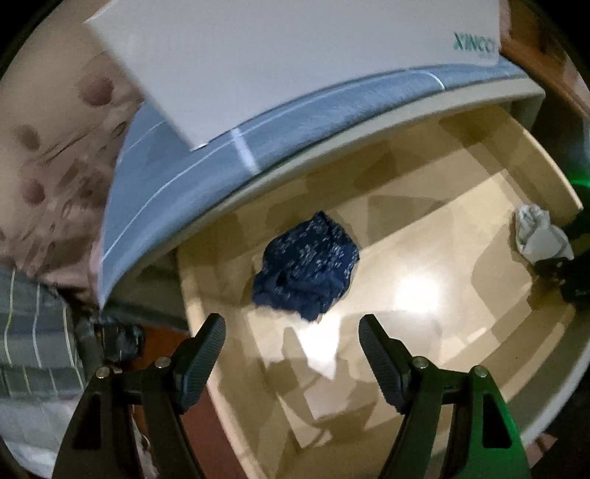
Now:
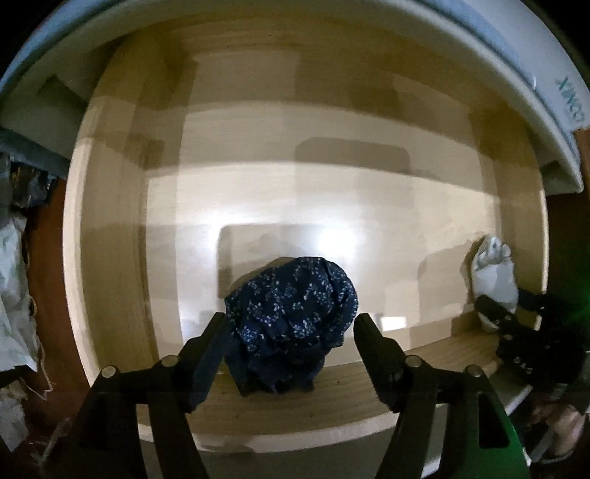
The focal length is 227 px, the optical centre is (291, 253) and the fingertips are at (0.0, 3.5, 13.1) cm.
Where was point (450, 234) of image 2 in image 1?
[483, 234]
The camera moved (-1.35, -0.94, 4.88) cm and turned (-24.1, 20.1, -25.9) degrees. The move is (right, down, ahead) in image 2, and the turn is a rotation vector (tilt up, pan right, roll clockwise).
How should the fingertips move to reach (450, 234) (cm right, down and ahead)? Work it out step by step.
Match in image 1: (483, 234)
Lens distortion: too large to triangulate
Estimated depth ≈ 18.0 cm
Right of the camera ≈ 15.5 cm
Down from the camera ≈ -1.9 cm
Offset = (right, down, depth) − fingertips = (15.5, -1.9, 18.0) − (0.0, 3.5, 13.1) = (15.5, -5.4, 4.9) cm
Between the fingers? no
